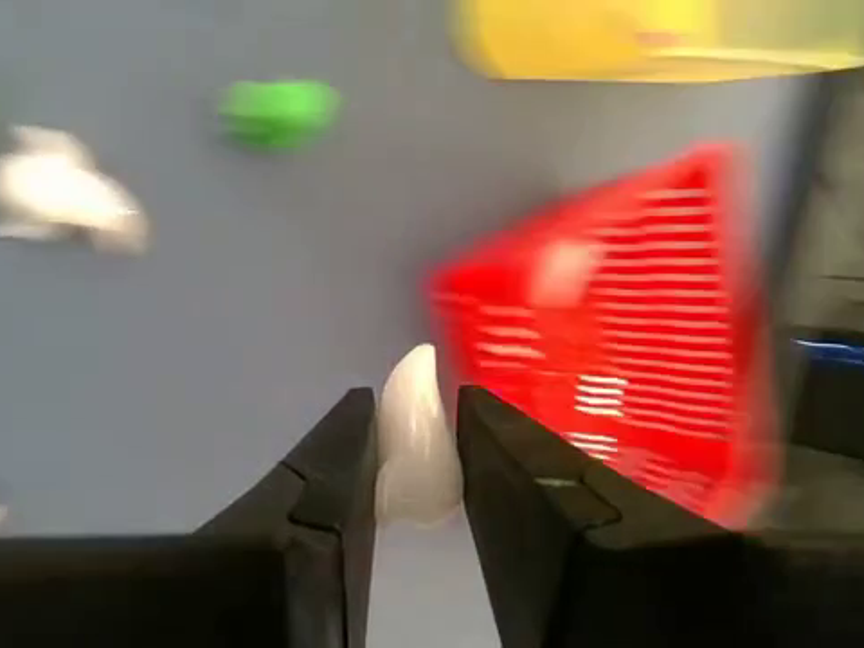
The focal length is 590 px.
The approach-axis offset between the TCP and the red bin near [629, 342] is 0.148 m.
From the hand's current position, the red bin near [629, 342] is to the right.
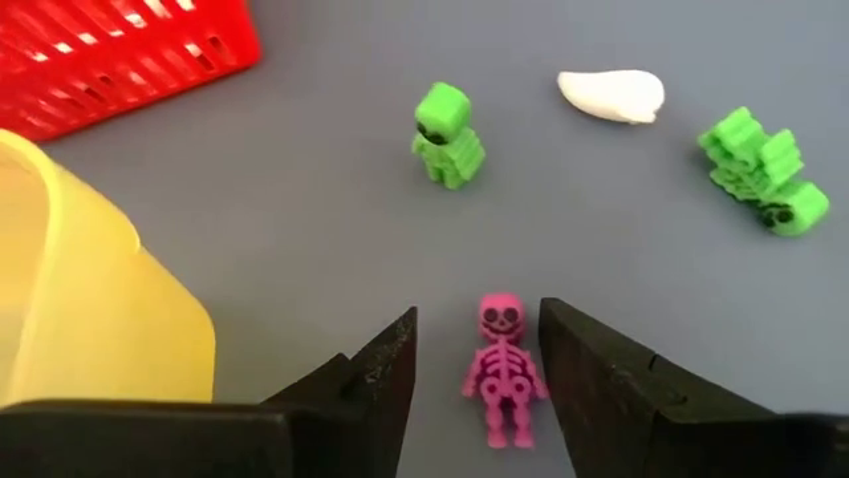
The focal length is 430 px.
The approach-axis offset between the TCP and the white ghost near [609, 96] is 0.034 m.
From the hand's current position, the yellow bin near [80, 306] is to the left.
